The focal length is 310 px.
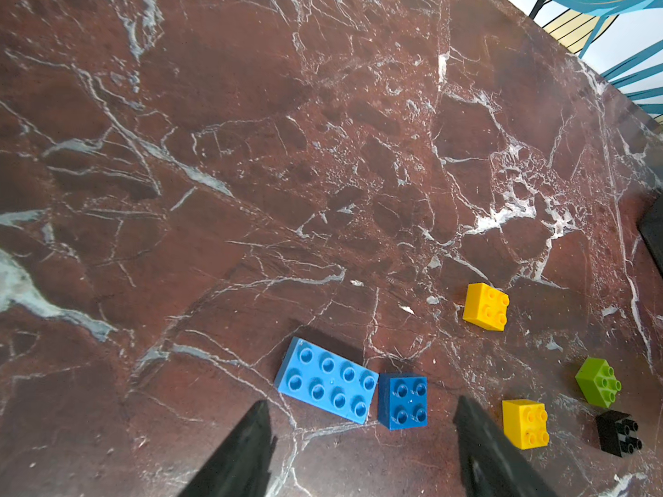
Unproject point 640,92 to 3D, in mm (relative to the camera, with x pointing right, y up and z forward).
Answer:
(529, 250, 465)

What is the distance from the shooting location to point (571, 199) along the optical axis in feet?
1.16

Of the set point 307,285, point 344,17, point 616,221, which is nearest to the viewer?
point 307,285

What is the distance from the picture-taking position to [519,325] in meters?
0.29

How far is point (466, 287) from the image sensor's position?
28.0cm

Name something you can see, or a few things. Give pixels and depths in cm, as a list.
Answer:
- dark-blue brick (401,400): 22.1 cm
- long light-blue brick (327,386): 20.6 cm

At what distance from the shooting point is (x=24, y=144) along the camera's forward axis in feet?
0.64

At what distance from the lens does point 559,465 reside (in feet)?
0.93

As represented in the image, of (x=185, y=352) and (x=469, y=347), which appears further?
(x=469, y=347)

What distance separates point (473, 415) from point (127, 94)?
0.847 feet

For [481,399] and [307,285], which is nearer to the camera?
[307,285]

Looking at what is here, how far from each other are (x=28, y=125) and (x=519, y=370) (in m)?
0.41

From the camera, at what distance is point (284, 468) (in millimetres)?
209

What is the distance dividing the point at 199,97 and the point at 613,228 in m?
0.50

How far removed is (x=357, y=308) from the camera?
9.56 inches

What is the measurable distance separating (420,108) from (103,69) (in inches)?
9.96

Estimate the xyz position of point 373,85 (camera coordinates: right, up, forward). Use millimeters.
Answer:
(41, 144, 282)

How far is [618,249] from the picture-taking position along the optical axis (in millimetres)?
370
